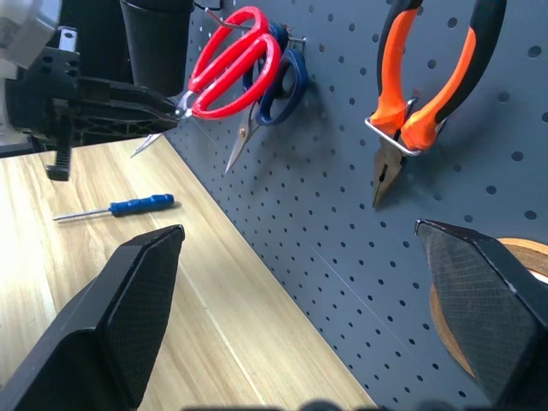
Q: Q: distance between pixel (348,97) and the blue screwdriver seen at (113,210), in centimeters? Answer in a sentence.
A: In the real scene, pixel (348,97) and the blue screwdriver seen at (113,210) are separated by 35.7 cm, point to point.
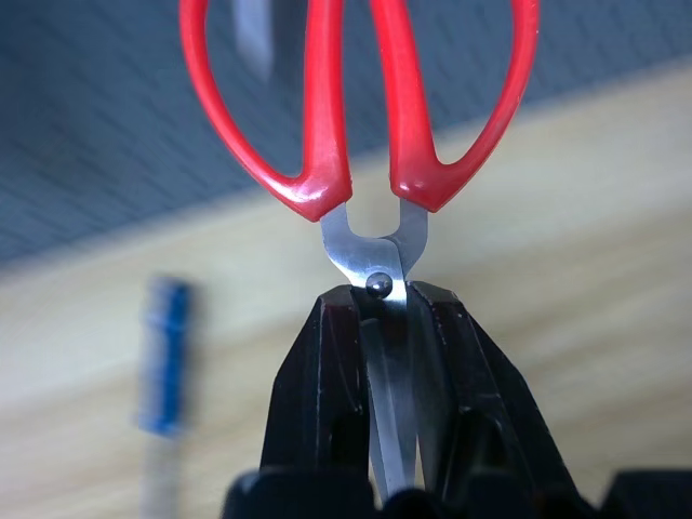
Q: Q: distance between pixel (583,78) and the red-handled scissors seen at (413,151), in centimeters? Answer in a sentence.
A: In the real scene, pixel (583,78) and the red-handled scissors seen at (413,151) are separated by 26.8 cm, point to point.
